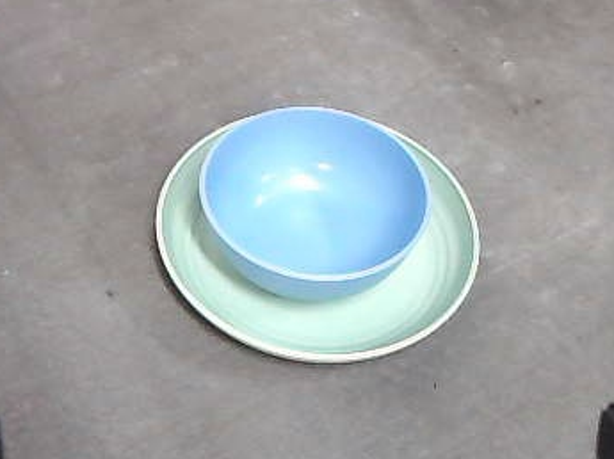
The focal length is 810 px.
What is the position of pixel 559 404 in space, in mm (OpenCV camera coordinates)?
(144, 100, 461)

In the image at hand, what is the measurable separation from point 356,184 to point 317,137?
0.131 ft

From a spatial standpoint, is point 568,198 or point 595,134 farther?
point 595,134

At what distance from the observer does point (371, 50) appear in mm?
652

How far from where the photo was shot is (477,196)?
1.834ft

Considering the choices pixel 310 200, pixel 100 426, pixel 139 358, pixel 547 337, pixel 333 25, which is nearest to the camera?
pixel 100 426

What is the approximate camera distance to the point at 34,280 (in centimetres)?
48.0

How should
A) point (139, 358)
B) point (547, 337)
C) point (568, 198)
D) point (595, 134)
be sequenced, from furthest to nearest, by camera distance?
point (595, 134)
point (568, 198)
point (547, 337)
point (139, 358)

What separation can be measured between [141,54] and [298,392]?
1.009 feet

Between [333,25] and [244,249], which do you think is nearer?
[244,249]

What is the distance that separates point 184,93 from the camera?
23.53 inches

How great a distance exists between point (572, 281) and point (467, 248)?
7.3 cm

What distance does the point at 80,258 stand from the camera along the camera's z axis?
493mm

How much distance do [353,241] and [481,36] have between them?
10.49 inches

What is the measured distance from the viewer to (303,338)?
46.5 cm

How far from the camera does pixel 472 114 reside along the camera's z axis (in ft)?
2.012

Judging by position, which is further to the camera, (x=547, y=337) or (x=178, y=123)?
(x=178, y=123)

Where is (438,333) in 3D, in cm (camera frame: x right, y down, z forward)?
(7.9, 6.3, 48.5)

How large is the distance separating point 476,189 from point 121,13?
1.034 feet

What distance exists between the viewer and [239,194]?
512mm

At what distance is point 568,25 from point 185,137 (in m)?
0.354

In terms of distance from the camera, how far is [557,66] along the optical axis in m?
0.662

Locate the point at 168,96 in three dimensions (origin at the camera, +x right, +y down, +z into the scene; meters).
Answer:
(-0.102, -0.097, 0.593)
